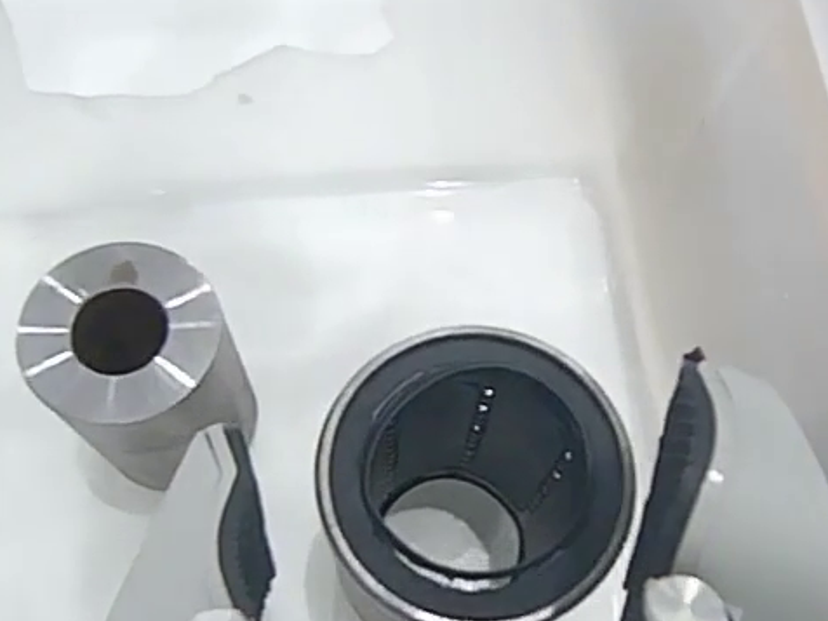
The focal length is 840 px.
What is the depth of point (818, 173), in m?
0.13
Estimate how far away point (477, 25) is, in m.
0.18
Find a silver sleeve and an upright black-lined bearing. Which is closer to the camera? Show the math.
Silver sleeve: at (124, 381), depth ≈ 15.4 cm
Upright black-lined bearing: at (477, 498), depth ≈ 18.9 cm
Comparison: 15.4 < 18.9
Closer to the camera: silver sleeve
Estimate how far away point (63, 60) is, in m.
0.18
